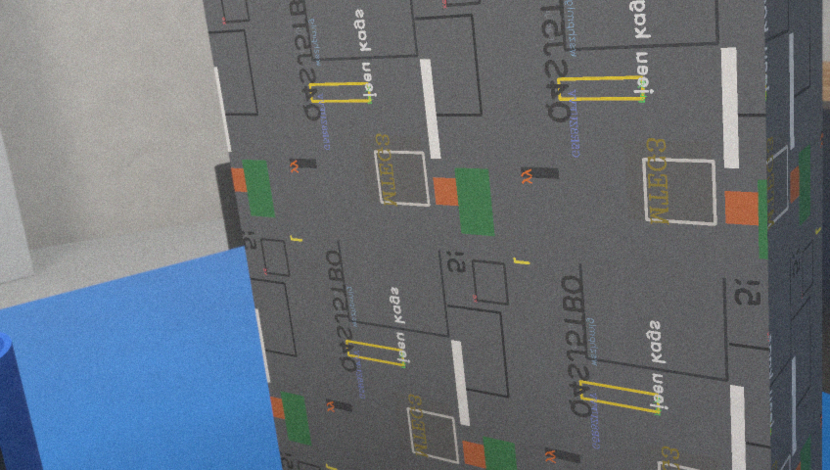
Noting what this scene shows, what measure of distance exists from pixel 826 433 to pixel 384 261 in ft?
0.888

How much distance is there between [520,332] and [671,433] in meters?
0.053

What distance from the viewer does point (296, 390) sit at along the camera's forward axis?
0.370 meters

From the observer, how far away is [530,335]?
0.300 metres

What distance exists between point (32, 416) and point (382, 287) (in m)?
0.361

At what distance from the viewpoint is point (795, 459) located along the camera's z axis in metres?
0.288

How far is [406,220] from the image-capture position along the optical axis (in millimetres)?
315

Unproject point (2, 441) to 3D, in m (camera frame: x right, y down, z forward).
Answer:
(-0.172, 0.086, 0.410)

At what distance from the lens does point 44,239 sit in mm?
3639

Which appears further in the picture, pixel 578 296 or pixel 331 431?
pixel 331 431

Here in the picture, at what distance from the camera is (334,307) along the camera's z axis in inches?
13.59

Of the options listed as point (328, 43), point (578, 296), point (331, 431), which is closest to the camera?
point (578, 296)

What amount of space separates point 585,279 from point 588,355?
0.024m

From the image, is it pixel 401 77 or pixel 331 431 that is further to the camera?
pixel 331 431

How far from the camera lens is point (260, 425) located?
552 mm

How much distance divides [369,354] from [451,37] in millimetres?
117

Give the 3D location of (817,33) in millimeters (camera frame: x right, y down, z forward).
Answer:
(112, -56, 274)

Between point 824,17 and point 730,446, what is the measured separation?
4254mm

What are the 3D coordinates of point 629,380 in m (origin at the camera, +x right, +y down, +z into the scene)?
(0.062, 0.042, 0.284)

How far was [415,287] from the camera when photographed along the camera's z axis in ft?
1.052

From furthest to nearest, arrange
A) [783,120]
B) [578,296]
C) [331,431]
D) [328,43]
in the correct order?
[331,431], [328,43], [578,296], [783,120]

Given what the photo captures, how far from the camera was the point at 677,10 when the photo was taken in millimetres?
245

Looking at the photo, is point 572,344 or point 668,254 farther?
point 572,344
